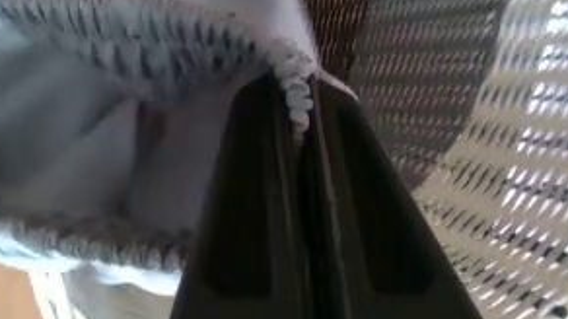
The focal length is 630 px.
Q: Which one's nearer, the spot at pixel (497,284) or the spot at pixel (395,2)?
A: That would be the spot at pixel (497,284).
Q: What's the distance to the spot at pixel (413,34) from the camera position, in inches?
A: The camera is 22.3 in from the spot at pixel (413,34).
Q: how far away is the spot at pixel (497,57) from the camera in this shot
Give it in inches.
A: Somewhere near 19.3 in.
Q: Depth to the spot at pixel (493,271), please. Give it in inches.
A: Maybe 14.9 in.
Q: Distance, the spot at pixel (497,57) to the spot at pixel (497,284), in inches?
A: Roughly 7.8 in in a straight line.
